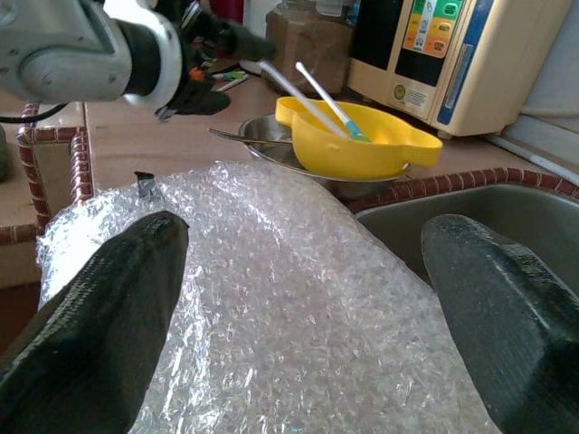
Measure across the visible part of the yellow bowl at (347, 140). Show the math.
True size ≈ 12.1 cm
Endpoints: (292, 135), (440, 150)
Size in the image = √((440 - 292)² + (150 - 135)²) = 149 px
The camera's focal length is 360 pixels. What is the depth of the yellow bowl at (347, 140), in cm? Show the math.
Distance from the camera = focal length · true size / size in the image = 360 · 12.1 / 149 = 29.2 cm
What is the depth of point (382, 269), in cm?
20.0
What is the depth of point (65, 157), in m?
0.373
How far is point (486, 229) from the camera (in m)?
0.083
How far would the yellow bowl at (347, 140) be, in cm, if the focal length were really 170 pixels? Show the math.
Distance from the camera = focal length · true size / size in the image = 170 · 12.1 / 149 = 13.8 cm
